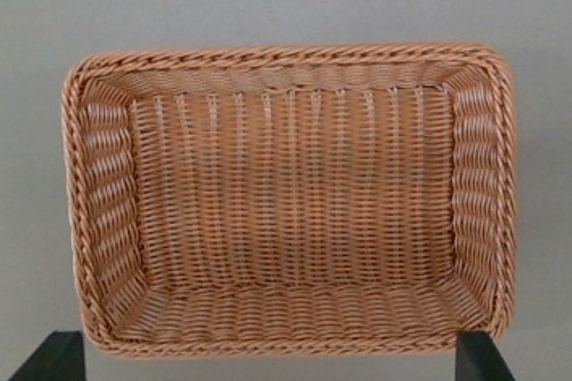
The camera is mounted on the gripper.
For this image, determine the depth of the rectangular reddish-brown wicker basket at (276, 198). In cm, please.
54.1 cm.

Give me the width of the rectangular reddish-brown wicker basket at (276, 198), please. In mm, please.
240 mm.

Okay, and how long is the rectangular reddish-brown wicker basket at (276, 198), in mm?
339 mm.

